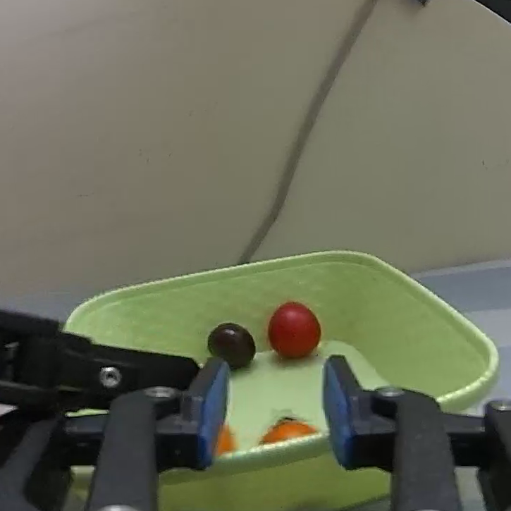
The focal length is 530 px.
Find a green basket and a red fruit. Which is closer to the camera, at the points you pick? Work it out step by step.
Green basket: pixel (392, 329), depth ≈ 24.6 cm
Red fruit: pixel (294, 329), depth ≈ 27.4 cm
Compare the depths: 24.6 < 27.4
Answer: green basket
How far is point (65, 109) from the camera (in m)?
0.40
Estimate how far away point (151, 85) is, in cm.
38.7
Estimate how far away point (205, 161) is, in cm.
40.0
